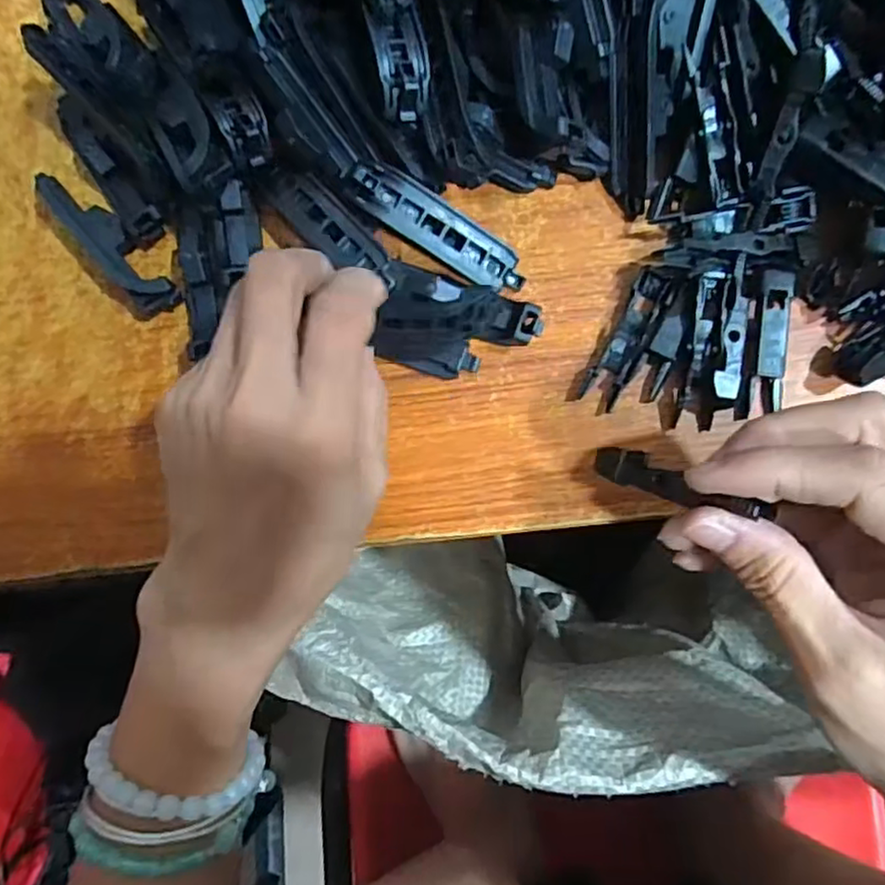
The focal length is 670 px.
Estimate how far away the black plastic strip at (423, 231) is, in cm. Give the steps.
Endpoints: (351, 168), (520, 290)
Actual span ≈ 7.7 cm
Apparent span = sqrt((520 - 351)^2 + (290 - 168)^2) = 208 px
Distance = focal length * actual span / apparent span = 670 * 7.7 / 208 = 24.8 cm
